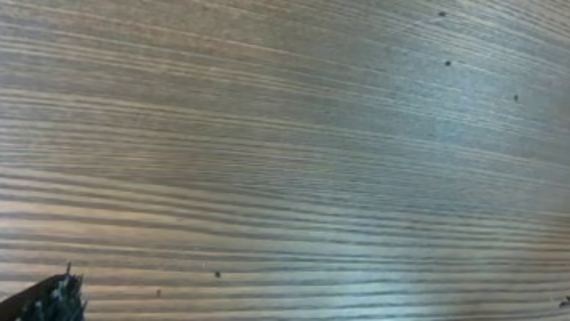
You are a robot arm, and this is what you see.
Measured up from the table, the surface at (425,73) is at 0 millimeters.
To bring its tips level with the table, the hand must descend 163 millimeters.
